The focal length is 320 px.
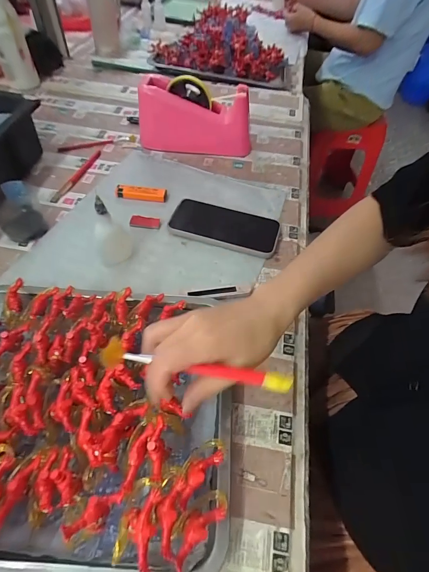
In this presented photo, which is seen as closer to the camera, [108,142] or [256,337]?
[256,337]

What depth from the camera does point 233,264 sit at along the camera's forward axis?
1.475 ft

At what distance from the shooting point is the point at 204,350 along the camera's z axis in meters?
0.236

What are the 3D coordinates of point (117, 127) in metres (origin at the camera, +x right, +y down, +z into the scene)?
(-0.202, -0.330, 0.668)

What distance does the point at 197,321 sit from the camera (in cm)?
25.5

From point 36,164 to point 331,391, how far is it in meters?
0.619

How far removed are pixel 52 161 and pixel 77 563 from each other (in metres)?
0.599

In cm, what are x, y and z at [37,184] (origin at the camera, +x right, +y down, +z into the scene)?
(-30.2, -17.3, 54.7)

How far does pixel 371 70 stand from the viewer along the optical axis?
1.068 metres

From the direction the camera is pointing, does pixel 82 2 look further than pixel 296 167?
Yes

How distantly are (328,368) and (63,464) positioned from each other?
33.1cm

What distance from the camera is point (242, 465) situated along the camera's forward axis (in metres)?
0.303

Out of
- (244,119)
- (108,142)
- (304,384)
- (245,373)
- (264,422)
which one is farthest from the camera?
(108,142)

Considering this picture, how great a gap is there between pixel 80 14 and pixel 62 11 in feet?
0.300

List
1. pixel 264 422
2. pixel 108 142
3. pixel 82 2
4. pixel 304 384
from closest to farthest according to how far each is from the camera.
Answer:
pixel 264 422 < pixel 304 384 < pixel 108 142 < pixel 82 2

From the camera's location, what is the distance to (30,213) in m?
0.476

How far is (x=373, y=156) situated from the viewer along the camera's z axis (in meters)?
1.406

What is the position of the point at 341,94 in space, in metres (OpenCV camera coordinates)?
(0.446, -0.676, 1.131)

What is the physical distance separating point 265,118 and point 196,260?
43.0cm

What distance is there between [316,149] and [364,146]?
0.938 ft

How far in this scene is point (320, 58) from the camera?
4.772ft

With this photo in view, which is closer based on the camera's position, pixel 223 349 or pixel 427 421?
pixel 223 349

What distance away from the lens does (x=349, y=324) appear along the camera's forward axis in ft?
1.615
